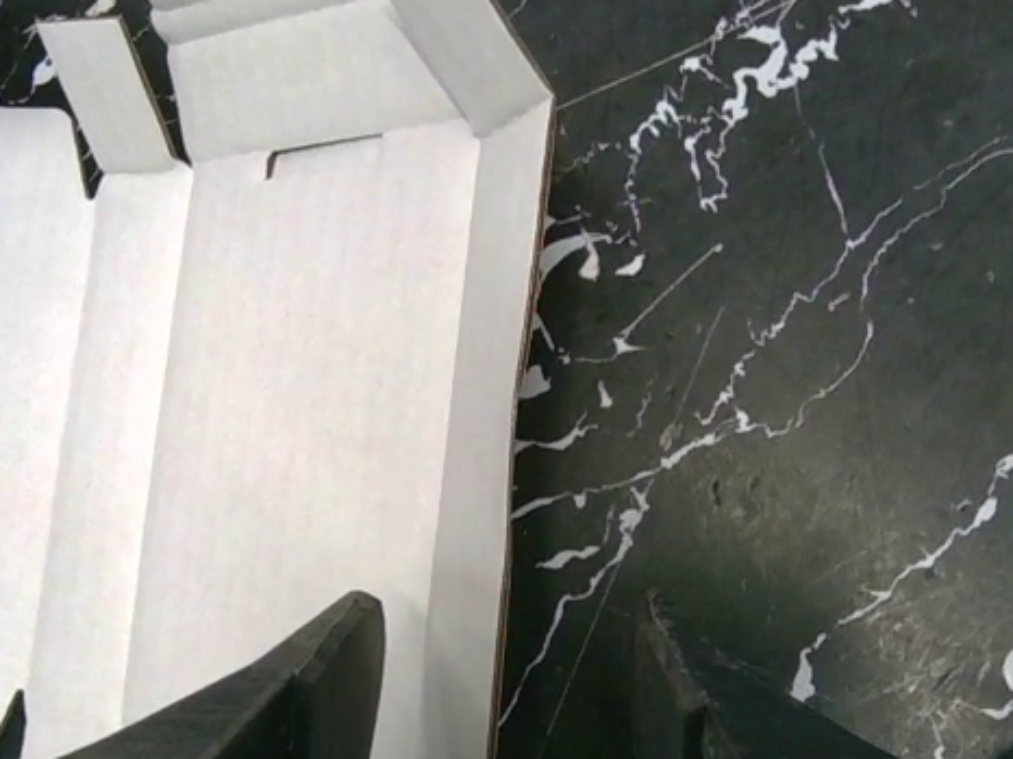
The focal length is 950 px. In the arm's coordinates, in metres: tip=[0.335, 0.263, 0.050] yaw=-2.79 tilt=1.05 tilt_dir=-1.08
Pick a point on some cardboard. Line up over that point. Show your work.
Cardboard: at (70, 425)
Spot straight below the gripper: (550, 620)
Offset right in the picture: about -0.108 m
Offset up in the picture: about 0.046 m
Picture right, in the arm's axes = (cos(yaw), sin(yaw)) = (cos(-2.79), sin(-2.79)) = (-0.939, -0.344)
Picture up, in the arm's axes = (-sin(yaw), cos(yaw)) = (0.344, -0.939)
Move = offset right * picture right + offset up * picture up = -0.108 * (-0.939, -0.344) + 0.046 * (0.344, -0.939) = (0.117, -0.006) m
Goal = tip + move = (0.335, 0.263) + (0.117, -0.006) = (0.452, 0.257) m
Distance to move = sqrt(0.117^2 + (-0.006)^2) = 0.117 m
Already lined up (within 0.02 m)? 0.117 >= 0.02, so no
